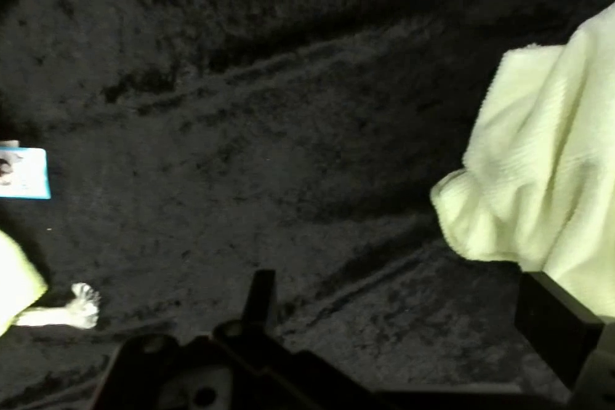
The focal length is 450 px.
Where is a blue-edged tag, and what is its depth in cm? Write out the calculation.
Location: (16, 173)
Edge pixels: (10, 197), (12, 140)
Apparent size = √((12 − 10)² + (197 − 140)²) = 57 px
Actual size ≈ 3.8 cm
Depth = focal length × actual size / apparent size = 450 × 3.8 / 57 = 30.0 cm
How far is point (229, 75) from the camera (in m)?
0.26
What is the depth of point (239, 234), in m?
0.29
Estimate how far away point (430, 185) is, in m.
0.27
